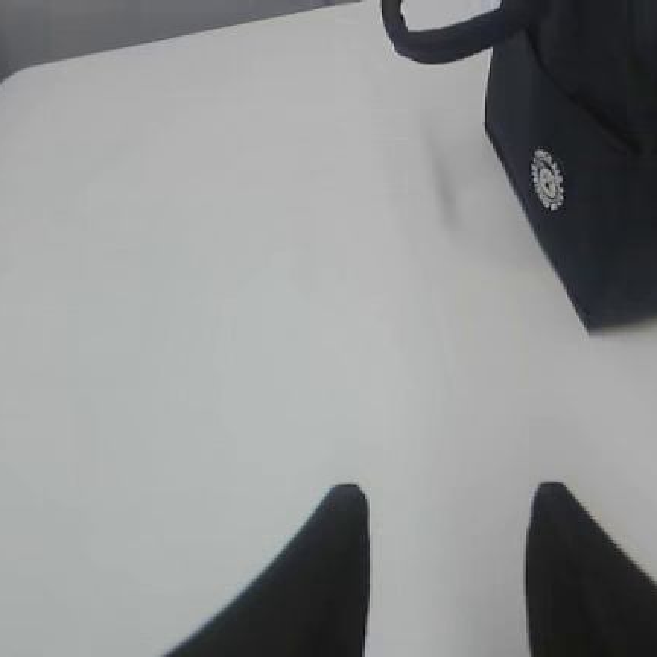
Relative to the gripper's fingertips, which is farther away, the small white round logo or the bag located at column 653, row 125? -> the small white round logo
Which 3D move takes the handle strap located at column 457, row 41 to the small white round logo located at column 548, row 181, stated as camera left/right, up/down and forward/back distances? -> 5.1 cm right, then 5.3 cm down, then 5.6 cm forward
